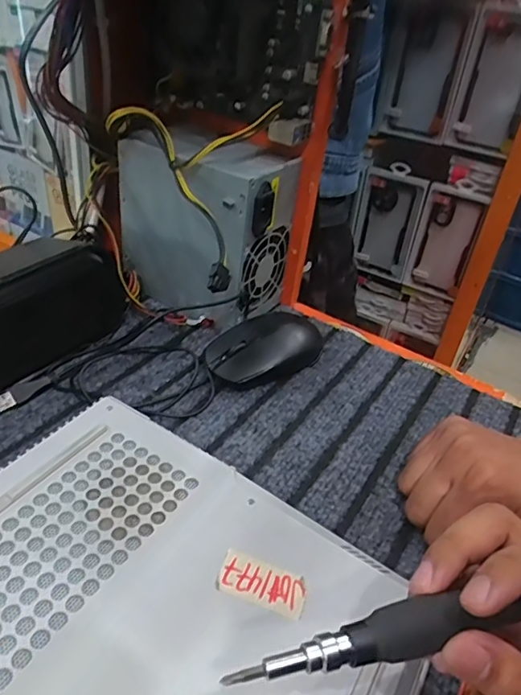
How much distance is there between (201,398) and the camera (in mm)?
420

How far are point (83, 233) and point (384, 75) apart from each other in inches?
24.08

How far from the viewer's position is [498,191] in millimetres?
813

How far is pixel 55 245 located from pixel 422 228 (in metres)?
0.660

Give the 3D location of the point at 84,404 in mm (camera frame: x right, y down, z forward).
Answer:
(-133, 43, 397)

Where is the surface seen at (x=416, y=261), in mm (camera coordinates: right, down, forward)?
(282, -154, 947)

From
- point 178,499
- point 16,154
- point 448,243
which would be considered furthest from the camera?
point 16,154

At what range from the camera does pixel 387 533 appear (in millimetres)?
339

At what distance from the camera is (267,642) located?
25.1 centimetres

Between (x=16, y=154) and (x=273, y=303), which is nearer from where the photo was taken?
(x=273, y=303)

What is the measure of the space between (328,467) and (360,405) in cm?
7.6

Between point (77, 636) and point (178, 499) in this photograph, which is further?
point (178, 499)

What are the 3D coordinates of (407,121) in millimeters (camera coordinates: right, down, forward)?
(226, -348, 807)

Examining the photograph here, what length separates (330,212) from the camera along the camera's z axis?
2.454 ft

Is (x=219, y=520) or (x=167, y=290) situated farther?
(x=167, y=290)

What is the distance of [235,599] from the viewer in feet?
0.874

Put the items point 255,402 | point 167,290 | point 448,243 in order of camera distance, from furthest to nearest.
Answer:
point 448,243
point 167,290
point 255,402

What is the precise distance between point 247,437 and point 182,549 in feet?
0.396

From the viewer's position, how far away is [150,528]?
0.957 ft

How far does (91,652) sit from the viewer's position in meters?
0.237

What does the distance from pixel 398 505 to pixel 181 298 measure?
0.272 m

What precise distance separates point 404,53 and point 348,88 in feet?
1.585

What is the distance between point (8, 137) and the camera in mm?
1323
